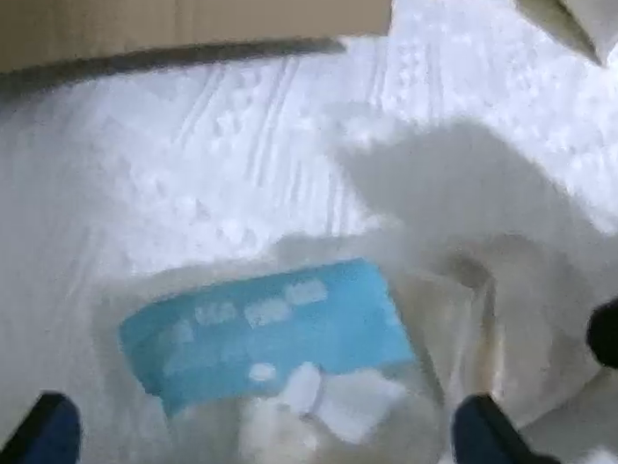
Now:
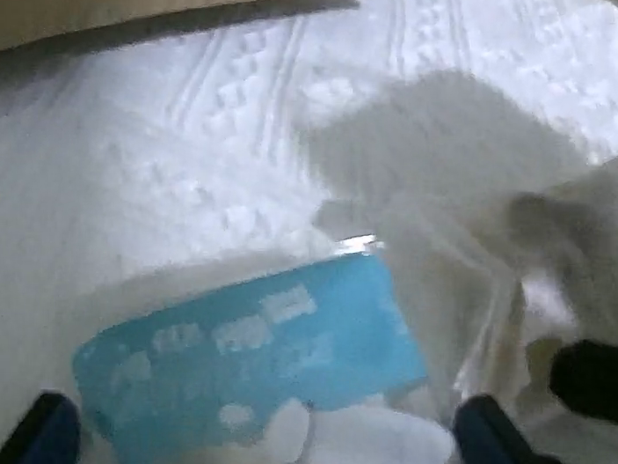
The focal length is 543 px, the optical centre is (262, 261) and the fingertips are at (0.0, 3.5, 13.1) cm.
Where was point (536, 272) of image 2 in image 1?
[506, 290]
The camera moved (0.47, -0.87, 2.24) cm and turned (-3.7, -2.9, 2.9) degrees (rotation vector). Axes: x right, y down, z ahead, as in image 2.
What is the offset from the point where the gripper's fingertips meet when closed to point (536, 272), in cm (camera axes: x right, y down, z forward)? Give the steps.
In image 1: (506, 290)
Lens distortion: large, but it has little effect on this depth
Without the rotation = (506, 290) rotated by (3.7, 2.9, -2.9) degrees = (540, 242)
Shift in y = 242 - 272 = -30 px
Pixels from centre = 242 - 261 = -19 px
Depth = (focal length × move down - pixels from centre × move ahead) / shift = (543 × (-0.87) - (-19) × 2.24) / (-30) = (-472.41 - (-42.56)) / (-30) = -429.85 / (-30) = 14.3 cm
Right of the camera ≈ 8.0 cm
Down from the camera ≈ 0.3 cm
Offset = (right, down, depth) - fingertips = (8.0, 0.3, 14.3) - (0.0, 3.5, 13.1) = (8.0, -3.2, 1.2) cm
Between the fingers? no
